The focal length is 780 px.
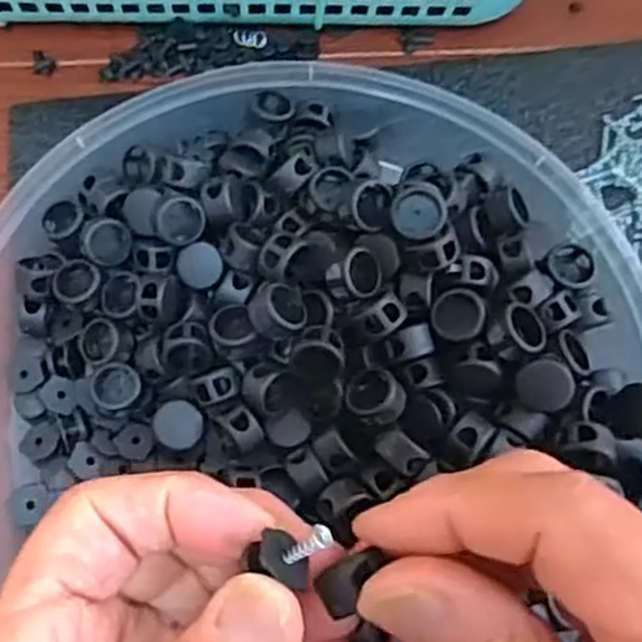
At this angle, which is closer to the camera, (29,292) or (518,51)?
(29,292)

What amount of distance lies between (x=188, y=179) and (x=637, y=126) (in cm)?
18.7

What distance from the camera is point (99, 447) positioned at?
26.0cm

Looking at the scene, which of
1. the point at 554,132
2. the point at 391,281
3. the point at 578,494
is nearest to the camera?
the point at 578,494

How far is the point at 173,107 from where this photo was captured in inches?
11.34

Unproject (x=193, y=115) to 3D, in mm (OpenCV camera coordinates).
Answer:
(-49, -78, 292)

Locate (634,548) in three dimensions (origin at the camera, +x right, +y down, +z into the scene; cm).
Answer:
(5.6, 4.1, 14.7)

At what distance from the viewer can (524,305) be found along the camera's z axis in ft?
0.837

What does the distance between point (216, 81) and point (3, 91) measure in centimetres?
10.7

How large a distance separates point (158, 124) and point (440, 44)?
0.144 meters

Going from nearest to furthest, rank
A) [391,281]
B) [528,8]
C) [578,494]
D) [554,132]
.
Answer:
[578,494] < [391,281] < [554,132] < [528,8]

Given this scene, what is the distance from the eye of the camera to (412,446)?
0.243 metres

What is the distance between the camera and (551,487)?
0.153 m

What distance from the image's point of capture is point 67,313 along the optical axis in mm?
275

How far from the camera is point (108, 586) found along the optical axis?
16.9 centimetres

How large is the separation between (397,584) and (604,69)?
0.268 m

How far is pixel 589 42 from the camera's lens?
0.367 m

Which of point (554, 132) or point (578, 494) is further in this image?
point (554, 132)

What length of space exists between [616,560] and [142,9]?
0.279 m

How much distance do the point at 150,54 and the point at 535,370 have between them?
0.212 m

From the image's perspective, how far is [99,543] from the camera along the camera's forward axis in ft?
0.545

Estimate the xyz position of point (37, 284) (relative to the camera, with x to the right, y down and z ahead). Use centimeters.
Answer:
(-10.0, -1.3, 26.6)
